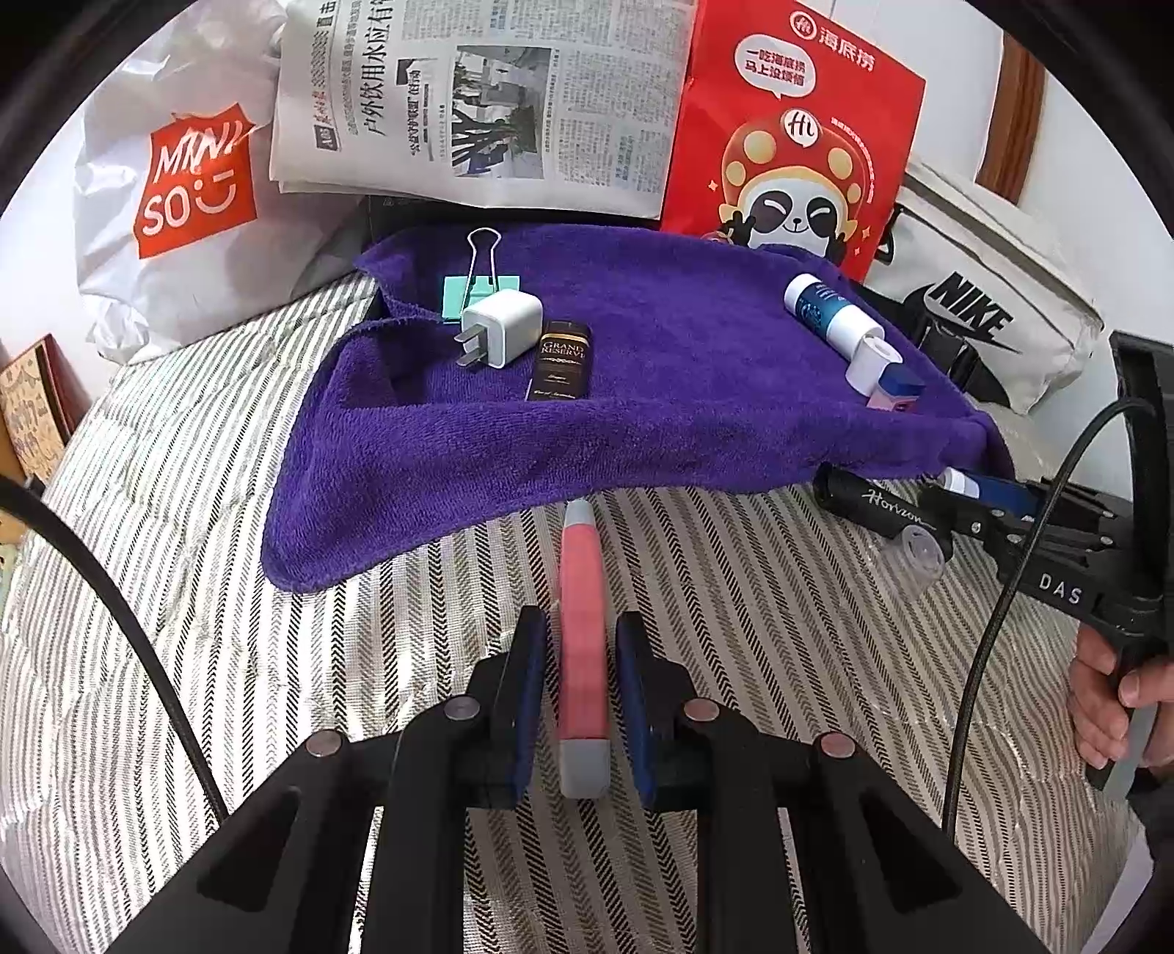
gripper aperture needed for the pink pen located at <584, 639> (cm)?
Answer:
1.2 centimeters or so.
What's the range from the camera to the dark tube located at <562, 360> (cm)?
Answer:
The dark tube located at <562, 360> sits about 18.7 centimeters away.
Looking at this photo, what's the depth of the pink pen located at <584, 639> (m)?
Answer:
Its depth is about 0.113 meters.
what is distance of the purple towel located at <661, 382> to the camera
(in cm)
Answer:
It's about 20.3 centimeters away.
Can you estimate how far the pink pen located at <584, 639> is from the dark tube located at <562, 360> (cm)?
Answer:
Approximately 12.3 centimeters.
